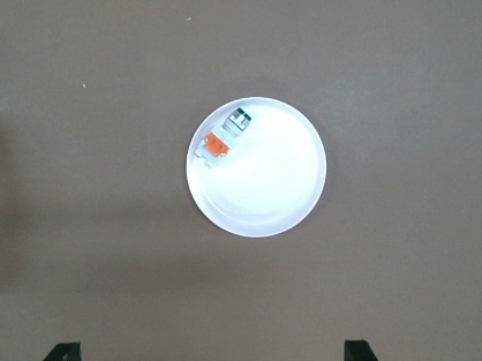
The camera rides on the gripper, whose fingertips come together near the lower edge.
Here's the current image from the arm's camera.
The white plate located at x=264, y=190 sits 44.9cm from the gripper's fingertips.
